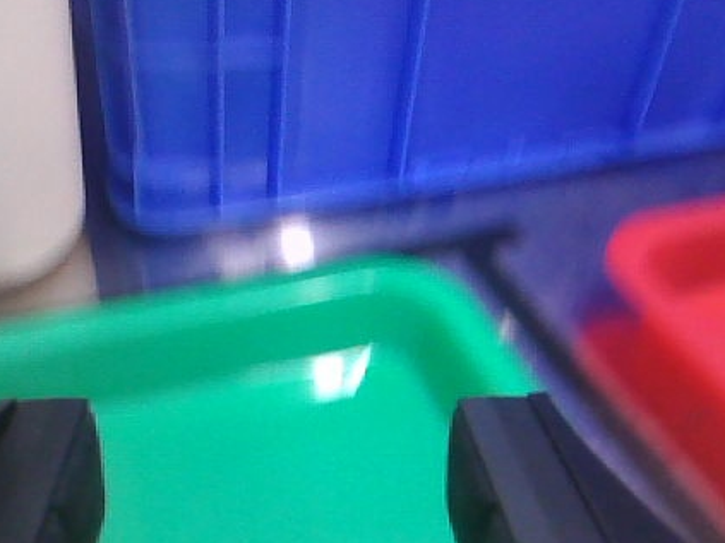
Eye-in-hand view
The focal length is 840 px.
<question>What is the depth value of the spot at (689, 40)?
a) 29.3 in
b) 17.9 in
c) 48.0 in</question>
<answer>b</answer>
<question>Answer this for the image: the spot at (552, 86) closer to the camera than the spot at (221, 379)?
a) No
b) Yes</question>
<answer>a</answer>
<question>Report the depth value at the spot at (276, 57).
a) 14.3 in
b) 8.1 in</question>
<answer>a</answer>
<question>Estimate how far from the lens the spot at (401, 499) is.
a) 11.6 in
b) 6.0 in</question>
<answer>a</answer>
